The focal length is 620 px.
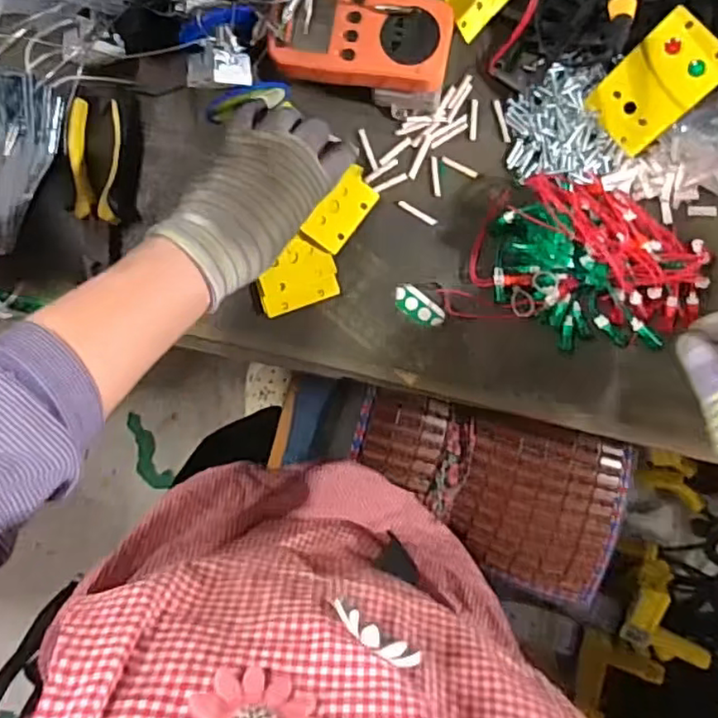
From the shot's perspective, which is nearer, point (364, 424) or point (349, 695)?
point (349, 695)

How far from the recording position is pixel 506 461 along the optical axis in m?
0.757

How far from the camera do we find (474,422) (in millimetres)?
755

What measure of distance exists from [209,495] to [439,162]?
38.1cm

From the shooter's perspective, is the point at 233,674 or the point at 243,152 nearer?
the point at 233,674

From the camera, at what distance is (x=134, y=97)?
0.480m

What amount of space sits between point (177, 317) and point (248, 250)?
0.211 feet

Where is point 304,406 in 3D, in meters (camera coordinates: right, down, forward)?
(-0.066, 0.053, 0.788)

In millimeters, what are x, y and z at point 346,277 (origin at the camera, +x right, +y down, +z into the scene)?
(-10, -67, 489)

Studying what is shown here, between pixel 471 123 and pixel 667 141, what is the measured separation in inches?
5.98

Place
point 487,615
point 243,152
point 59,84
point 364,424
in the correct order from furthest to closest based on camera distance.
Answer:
point 364,424
point 487,615
point 59,84
point 243,152

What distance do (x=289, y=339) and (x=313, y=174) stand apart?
0.137m

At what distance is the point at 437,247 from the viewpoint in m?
0.487

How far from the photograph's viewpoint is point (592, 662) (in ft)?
3.850

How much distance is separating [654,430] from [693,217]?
0.169 m

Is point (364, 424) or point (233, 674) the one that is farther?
point (364, 424)

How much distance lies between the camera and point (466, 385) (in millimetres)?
495

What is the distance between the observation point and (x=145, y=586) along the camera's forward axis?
25.0cm

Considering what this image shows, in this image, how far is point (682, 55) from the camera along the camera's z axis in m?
0.412

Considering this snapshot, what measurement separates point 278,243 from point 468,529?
49.5cm

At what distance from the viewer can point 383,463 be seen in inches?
29.63

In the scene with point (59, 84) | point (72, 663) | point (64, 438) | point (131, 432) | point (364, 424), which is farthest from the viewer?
point (131, 432)

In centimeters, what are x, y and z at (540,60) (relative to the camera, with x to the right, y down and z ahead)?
(14.4, -23.7, 46.2)
